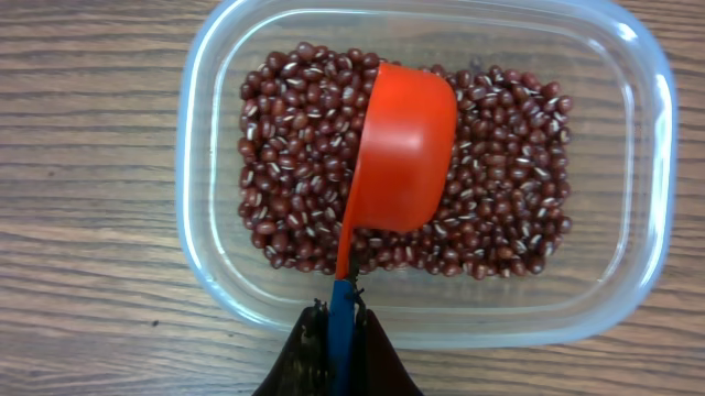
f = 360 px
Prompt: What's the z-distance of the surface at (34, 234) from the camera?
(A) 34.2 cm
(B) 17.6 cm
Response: (B)

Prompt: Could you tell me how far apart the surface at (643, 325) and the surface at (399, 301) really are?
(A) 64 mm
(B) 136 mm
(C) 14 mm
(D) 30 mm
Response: (B)

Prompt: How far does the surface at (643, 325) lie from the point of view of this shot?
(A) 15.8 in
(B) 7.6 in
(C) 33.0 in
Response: (B)

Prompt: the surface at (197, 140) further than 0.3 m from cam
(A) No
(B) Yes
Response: (A)

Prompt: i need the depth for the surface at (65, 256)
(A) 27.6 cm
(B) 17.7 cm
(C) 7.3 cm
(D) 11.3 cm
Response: (B)

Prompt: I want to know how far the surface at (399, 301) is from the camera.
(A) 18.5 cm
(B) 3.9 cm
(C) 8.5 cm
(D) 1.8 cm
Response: (A)

